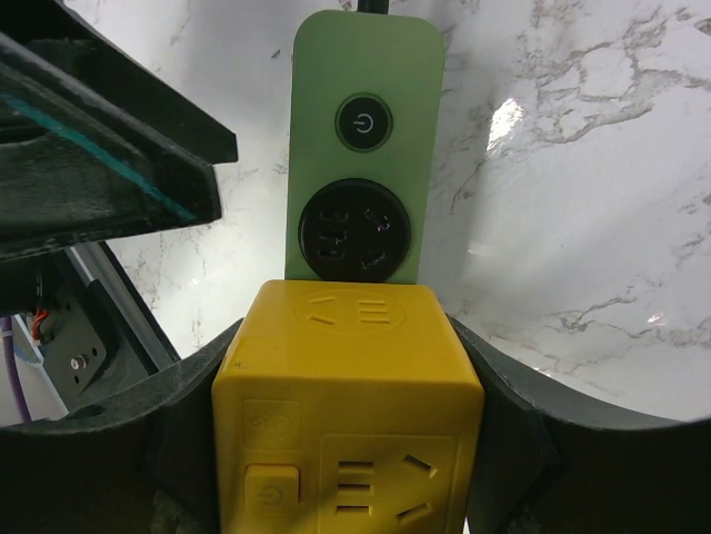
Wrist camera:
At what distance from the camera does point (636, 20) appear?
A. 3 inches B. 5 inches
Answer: B
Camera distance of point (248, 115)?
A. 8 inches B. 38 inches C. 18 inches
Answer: A
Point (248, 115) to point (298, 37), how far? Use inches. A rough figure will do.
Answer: 4 inches
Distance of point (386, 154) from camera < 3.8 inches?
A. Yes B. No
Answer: B
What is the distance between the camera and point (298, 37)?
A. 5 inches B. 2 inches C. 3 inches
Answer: A
